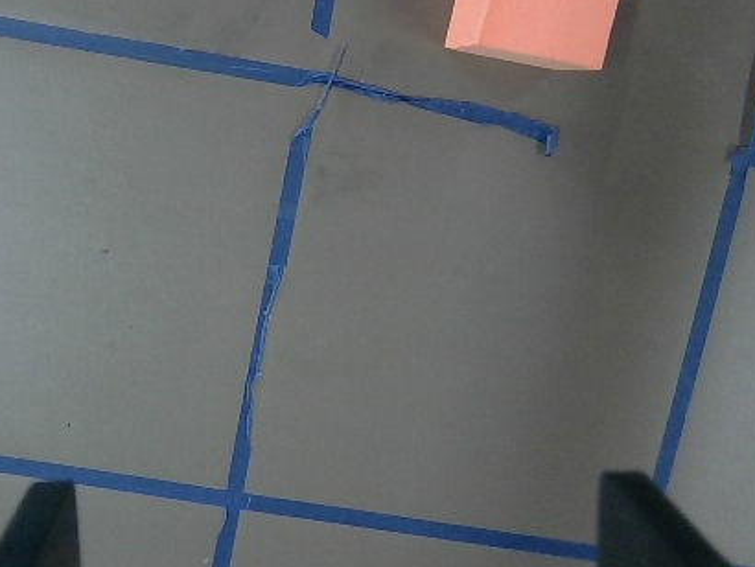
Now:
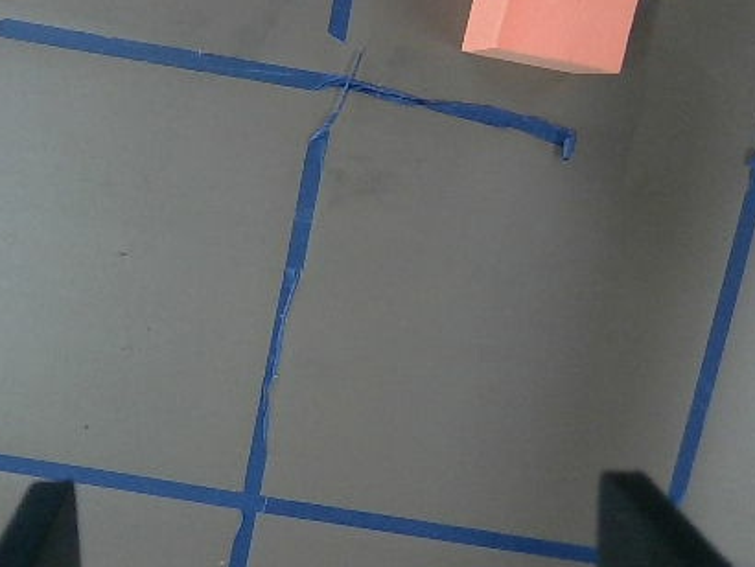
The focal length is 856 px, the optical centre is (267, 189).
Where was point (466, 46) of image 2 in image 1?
[449, 43]
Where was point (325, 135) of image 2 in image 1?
[308, 131]
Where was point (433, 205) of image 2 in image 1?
[417, 201]
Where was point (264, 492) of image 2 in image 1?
[248, 489]
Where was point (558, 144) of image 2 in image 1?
[541, 140]
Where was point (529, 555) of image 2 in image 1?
[512, 550]
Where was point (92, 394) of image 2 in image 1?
[75, 393]
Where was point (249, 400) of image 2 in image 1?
[233, 397]
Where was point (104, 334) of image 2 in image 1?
[86, 332]
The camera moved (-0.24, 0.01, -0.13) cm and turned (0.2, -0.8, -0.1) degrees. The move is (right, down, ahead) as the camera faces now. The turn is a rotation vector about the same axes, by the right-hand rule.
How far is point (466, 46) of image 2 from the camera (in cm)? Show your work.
Match in image 1: (449, 43)
Lens distortion: small
With the camera's turn undone = (449, 43) rotated by (-0.2, 0.8, 0.1) degrees = (462, 46)
Disparity in x = 462 − 466 = -4 px, too small to triangulate
Depth ≈ 44.3 cm
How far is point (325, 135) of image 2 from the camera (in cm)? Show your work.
Match in image 1: (308, 131)
Lens distortion: small
With the camera's turn undone = (308, 131) rotated by (-0.2, 0.8, 0.1) degrees = (320, 134)
Disparity in x = 320 − 325 = -5 px, too small to triangulate
Depth ≈ 45.5 cm
